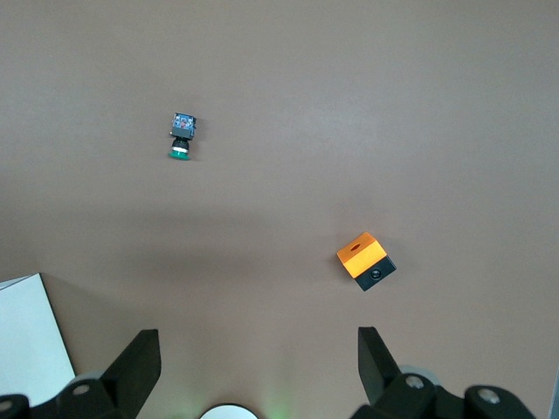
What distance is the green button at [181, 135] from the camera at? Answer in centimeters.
It's about 60.3 centimeters away.
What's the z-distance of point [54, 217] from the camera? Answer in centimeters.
65.3 centimeters, roughly.
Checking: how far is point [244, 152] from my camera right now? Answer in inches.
I'd say 25.0 inches.
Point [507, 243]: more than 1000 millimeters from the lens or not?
No
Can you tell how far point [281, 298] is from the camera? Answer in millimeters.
Maybe 680 millimeters.
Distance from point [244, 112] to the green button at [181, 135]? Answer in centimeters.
Approximately 12.3 centimeters.
